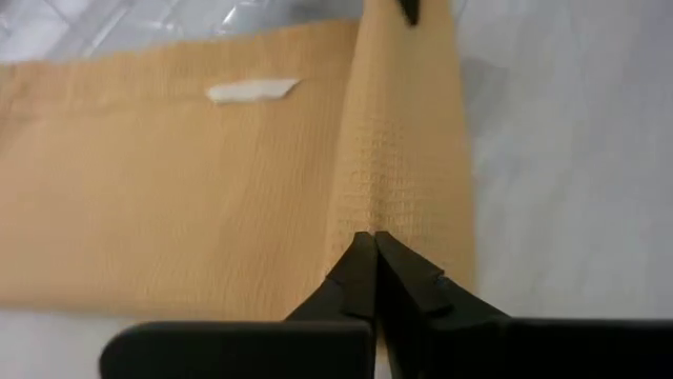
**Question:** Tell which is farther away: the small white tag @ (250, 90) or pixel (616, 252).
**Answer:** small white tag @ (250, 90)

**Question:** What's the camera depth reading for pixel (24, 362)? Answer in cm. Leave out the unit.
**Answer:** 17.2

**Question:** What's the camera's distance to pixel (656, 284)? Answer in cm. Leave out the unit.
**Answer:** 12.4

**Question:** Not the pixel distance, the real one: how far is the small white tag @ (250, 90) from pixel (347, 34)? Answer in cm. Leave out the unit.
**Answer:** 6.9

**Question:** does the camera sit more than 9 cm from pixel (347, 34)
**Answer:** yes

